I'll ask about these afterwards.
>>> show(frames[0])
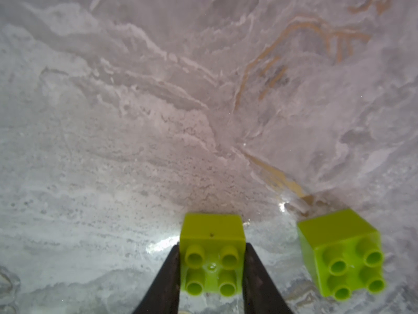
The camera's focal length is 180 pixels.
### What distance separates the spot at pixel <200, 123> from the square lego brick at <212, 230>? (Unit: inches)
2.0

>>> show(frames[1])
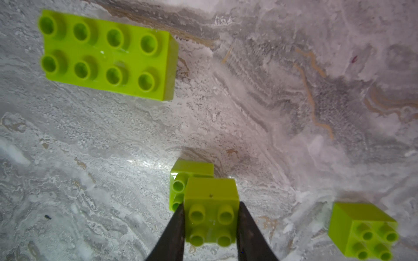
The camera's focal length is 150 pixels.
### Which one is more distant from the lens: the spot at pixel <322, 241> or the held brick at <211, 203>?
spot at pixel <322, 241>

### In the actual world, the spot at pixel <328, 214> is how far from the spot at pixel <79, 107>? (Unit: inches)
9.0

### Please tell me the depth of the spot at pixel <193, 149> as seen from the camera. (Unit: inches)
4.8

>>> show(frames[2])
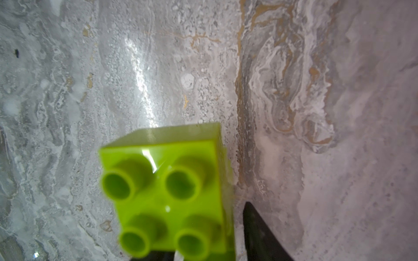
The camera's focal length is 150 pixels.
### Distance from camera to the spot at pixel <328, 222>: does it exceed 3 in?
Yes

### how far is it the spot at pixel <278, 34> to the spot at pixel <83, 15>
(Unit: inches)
5.5

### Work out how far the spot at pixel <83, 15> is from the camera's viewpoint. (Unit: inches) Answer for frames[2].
4.3

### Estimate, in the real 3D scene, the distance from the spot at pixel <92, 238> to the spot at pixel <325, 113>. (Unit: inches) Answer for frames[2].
10.0

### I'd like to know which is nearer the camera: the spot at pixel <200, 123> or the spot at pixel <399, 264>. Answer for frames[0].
spot at pixel <200, 123>

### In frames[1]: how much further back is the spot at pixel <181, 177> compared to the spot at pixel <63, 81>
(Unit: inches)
1.1

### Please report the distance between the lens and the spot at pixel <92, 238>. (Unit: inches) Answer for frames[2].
6.5

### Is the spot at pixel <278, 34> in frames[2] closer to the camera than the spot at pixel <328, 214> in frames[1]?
Yes

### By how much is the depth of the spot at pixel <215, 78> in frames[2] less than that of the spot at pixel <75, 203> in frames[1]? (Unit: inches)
1.3

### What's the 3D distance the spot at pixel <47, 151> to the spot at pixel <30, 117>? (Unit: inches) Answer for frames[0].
0.7

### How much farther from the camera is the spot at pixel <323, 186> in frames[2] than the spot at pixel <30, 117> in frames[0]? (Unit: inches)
0.8

